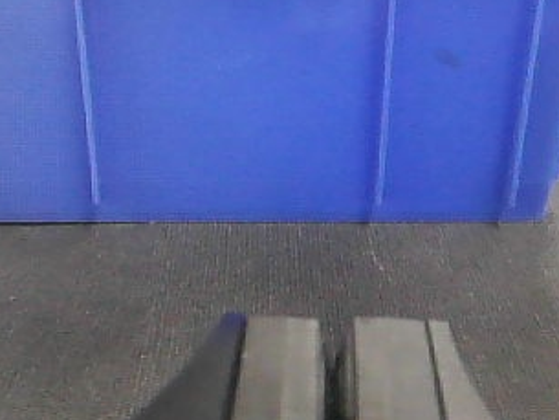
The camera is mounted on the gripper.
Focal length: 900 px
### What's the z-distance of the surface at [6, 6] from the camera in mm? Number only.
384

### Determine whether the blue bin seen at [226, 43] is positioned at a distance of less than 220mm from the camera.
no

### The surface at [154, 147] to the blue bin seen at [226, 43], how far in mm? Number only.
61

